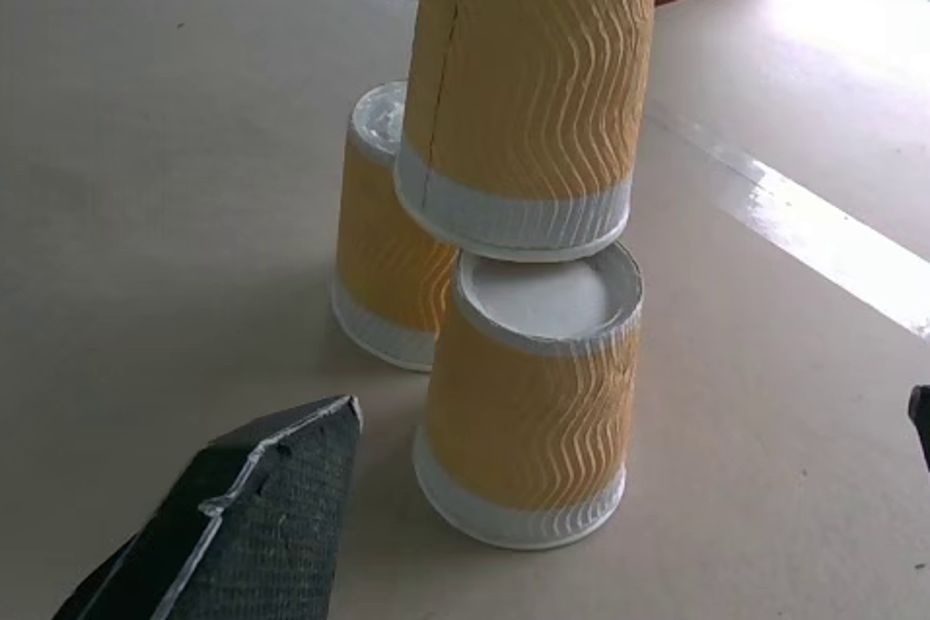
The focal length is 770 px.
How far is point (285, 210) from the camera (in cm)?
34.1
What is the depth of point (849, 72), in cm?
52.5
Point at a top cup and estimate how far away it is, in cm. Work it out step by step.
Location: (532, 32)
Opposite edges: (415, 42), (645, 74)
Span in the image = sqrt((645 - 415)^2 + (74 - 42)^2) = 232 px
Real span: about 5.7 cm
Depth = focal length * real span / span in the image = 770 * 5.7 / 232 = 18.9 cm
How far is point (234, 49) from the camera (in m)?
0.433
